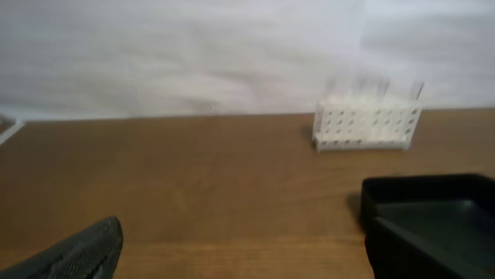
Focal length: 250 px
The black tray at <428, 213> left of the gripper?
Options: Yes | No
No
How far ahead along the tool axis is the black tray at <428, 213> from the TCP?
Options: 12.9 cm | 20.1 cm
20.1 cm
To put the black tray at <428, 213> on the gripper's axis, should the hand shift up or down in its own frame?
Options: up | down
down
